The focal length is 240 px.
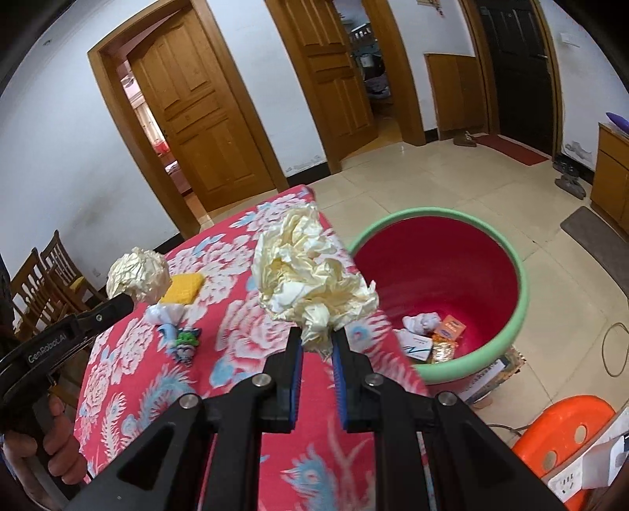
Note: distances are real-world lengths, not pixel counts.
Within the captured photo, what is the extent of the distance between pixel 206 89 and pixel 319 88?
932 mm

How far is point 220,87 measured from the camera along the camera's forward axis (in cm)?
132.9

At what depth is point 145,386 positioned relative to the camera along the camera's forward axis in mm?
229

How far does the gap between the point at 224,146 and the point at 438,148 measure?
6.041 feet

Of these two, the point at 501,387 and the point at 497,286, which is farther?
the point at 501,387

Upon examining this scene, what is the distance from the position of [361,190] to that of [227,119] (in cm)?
120.2

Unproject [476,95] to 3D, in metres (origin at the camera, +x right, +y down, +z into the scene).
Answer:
(1.613, -1.784, 1.507)

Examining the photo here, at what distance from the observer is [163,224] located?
5.498ft

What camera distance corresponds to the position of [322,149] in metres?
1.701

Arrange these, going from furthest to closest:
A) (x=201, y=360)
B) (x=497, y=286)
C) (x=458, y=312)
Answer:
(x=458, y=312) > (x=497, y=286) > (x=201, y=360)

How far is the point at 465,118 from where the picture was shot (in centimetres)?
169.1

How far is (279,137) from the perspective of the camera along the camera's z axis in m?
1.558

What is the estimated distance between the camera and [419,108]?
1621 mm

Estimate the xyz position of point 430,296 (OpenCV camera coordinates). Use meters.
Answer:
(0.220, 0.044, 0.428)

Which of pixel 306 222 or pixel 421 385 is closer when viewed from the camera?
pixel 306 222

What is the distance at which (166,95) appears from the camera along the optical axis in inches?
51.90

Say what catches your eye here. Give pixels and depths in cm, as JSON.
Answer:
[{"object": "red bin", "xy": [440, 282], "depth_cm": 39.2}, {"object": "looser paper wad", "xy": [310, 271], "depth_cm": 11.7}]

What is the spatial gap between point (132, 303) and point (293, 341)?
148 mm
